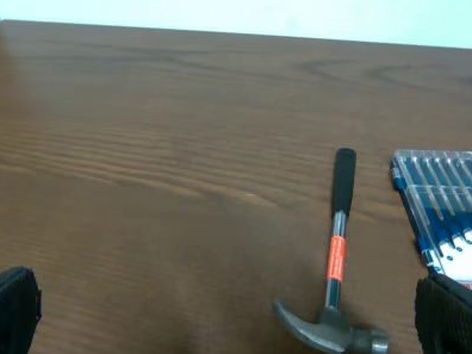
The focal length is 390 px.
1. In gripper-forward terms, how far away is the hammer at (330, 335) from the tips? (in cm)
approximately 7.6 centimetres
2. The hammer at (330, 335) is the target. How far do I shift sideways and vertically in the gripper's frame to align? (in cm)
right by 5.6 centimetres, down by 10.9 centimetres
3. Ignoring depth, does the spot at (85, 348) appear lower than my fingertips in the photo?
yes
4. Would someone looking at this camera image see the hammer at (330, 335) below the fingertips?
yes
